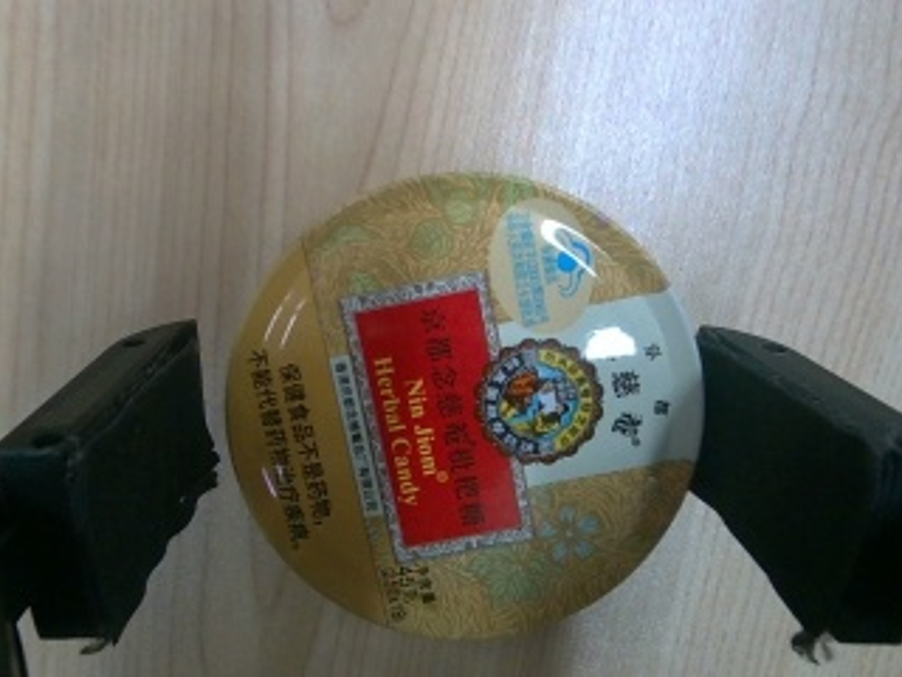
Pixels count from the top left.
Check whether the width of the round gold candy tin is under 5 centimetres.
nope

Quick one: depth of the red label? [centimetres] No need to be exact. Don't use digits.
nine centimetres

what depth is the round gold candy tin at
[centimetres] No need to be exact. Don't use digits.
nine centimetres

